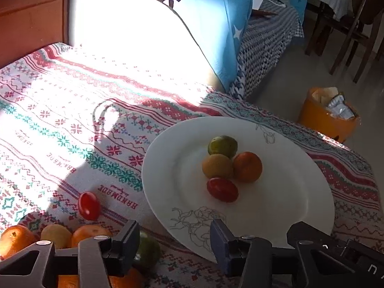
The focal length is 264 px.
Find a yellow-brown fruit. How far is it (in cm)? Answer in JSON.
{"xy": [216, 166], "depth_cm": 25.1}
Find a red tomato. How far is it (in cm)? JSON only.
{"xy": [222, 190], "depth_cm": 23.6}
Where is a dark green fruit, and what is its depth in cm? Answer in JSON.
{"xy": [147, 250], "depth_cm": 17.7}
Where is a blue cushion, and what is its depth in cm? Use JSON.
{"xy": [169, 5], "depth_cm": 33.7}
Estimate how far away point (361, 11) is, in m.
1.303
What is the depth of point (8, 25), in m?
0.307
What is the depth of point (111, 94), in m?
0.346
